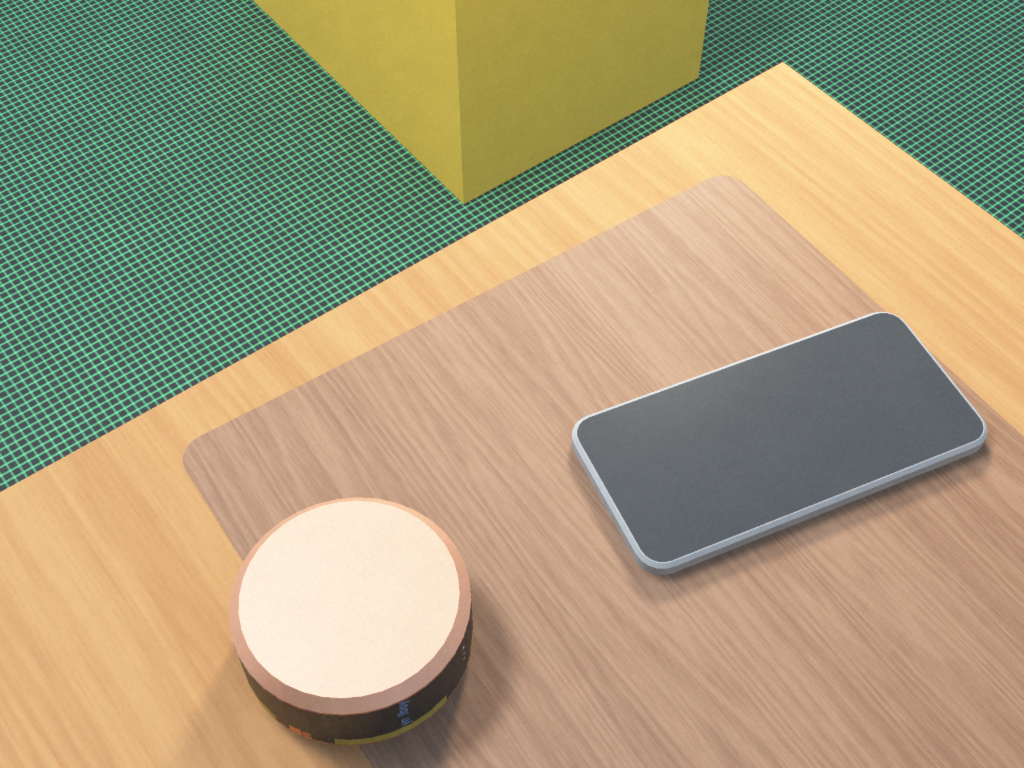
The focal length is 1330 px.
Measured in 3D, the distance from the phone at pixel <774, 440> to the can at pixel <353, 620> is 19 centimeters.
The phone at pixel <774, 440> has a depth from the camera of 54 centimeters.
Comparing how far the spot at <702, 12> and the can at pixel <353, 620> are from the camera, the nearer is the can at pixel <353, 620>.
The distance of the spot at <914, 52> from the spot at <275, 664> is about 185 centimeters.
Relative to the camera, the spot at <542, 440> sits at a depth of 55 centimeters.
